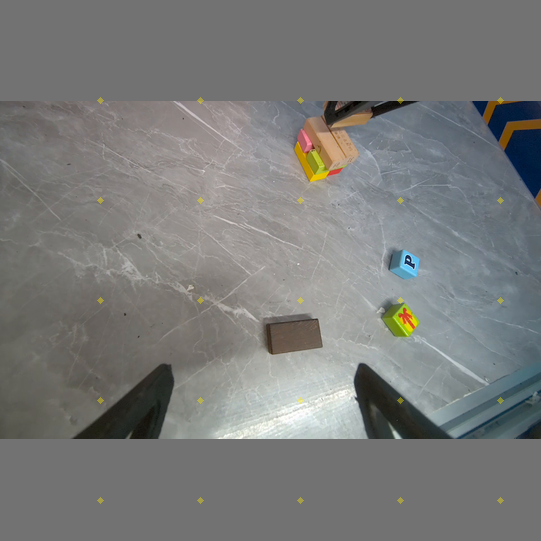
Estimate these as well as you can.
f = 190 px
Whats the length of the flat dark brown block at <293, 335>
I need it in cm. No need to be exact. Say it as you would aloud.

six centimetres

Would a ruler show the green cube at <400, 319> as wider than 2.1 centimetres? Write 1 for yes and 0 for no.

1

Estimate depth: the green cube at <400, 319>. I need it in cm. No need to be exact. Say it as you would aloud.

twenty-four centimetres

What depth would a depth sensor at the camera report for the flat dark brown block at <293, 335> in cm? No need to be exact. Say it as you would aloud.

twenty-one centimetres

